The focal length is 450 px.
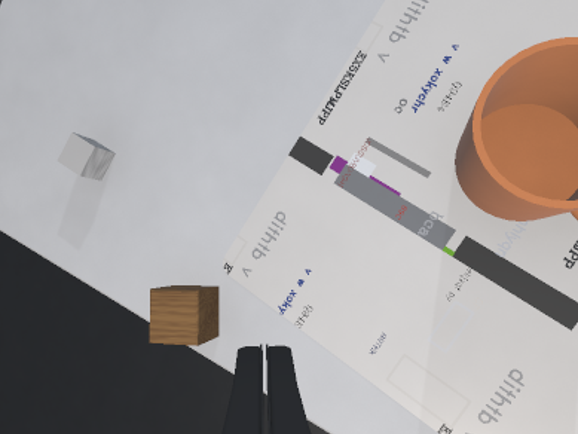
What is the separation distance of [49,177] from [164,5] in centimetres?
15.3

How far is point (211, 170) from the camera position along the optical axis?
298 millimetres

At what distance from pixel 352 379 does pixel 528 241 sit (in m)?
0.12

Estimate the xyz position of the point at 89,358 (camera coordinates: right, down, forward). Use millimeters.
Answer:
(-517, 368, 1147)

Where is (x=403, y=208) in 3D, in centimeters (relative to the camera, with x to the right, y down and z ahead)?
(6.6, -0.5, 26.5)

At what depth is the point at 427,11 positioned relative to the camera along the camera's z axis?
269 mm

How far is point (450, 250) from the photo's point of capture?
0.26m

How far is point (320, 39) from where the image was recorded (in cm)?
28.5

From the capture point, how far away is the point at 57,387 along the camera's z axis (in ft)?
3.83

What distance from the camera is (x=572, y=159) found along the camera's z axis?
24.1 centimetres

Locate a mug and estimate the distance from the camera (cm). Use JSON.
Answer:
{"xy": [563, 140], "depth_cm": 24.2}

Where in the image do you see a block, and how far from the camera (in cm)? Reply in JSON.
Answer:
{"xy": [183, 314], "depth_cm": 26.1}

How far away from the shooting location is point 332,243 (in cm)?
27.4

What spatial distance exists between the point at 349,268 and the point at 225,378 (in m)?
0.87

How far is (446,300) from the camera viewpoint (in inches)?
10.05
